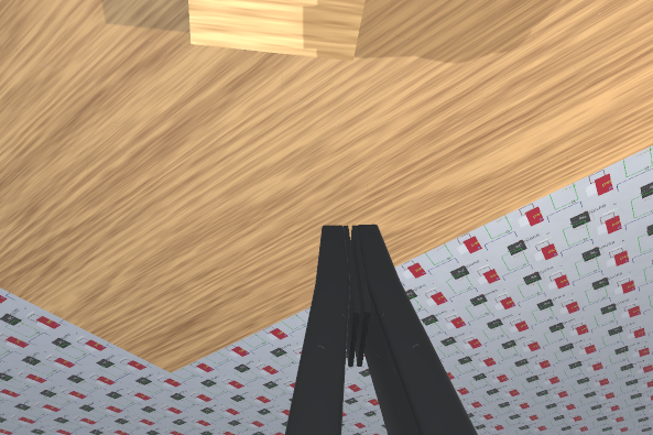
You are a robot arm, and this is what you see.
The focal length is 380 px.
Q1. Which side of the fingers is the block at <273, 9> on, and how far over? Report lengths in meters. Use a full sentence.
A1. I need to move sideways to line up with the block at <273, 9>, and the move is 0.03 meters to the left.

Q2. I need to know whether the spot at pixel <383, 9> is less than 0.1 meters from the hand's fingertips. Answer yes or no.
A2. no

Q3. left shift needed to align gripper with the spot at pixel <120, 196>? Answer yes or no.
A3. yes

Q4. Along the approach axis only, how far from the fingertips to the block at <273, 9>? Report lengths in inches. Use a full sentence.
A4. The gripper's remaining advance to be level with the block at <273, 9> is 8 inches.

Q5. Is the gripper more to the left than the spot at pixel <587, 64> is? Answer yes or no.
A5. yes

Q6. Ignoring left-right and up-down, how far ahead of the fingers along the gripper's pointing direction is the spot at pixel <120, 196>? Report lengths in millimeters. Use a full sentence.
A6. In the gripper's forward direction, the gap from the tips to the spot at pixel <120, 196> measures 253 millimeters.

